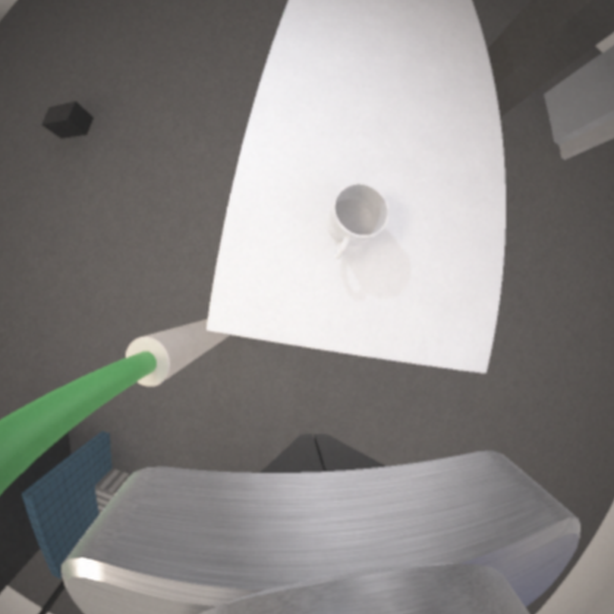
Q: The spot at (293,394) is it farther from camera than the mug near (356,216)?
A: Yes.
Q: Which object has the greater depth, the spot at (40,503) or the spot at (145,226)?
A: The spot at (145,226).
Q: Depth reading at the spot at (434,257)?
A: 528 mm.
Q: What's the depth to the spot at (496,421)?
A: 1568 mm.
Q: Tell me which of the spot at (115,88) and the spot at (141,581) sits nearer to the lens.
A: The spot at (141,581).
